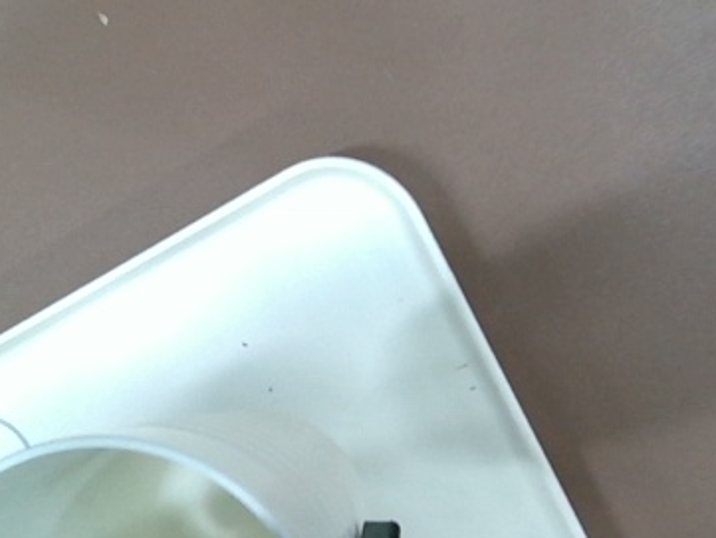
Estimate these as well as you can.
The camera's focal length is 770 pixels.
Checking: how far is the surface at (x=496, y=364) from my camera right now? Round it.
10 inches
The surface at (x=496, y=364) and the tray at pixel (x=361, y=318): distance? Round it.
2 inches
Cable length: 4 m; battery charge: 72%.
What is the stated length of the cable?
The stated length of the cable is 4 m.
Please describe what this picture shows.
The picture shows a close view of part of a white tray with a rounded corner on a brown surface, with the rim of a pale round container at the lower left and a small dark object at the bottom edge.
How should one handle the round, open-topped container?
It should be held steadily by its sides and kept upright so that anything inside does not spill.
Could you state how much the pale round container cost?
The price of the container cannot be determined from the photo.
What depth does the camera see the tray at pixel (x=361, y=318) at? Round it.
10 inches
